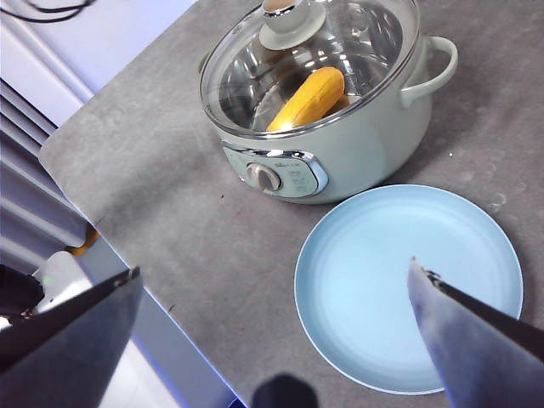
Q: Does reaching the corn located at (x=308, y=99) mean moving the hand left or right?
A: right
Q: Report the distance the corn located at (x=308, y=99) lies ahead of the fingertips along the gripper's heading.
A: around 33.6 cm
